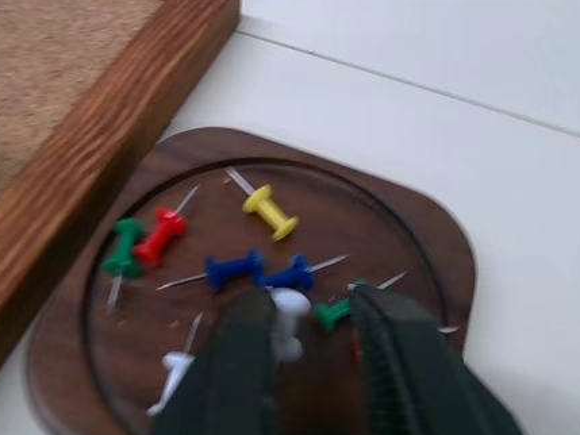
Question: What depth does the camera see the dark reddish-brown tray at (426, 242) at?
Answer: About 14 cm from the camera.

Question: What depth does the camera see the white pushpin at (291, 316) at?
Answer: About 11 cm from the camera.

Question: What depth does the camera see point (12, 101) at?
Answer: About 15 cm from the camera.

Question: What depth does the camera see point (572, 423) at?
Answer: About 13 cm from the camera.

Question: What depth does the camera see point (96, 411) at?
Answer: About 10 cm from the camera.

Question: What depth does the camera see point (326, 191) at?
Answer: About 15 cm from the camera.

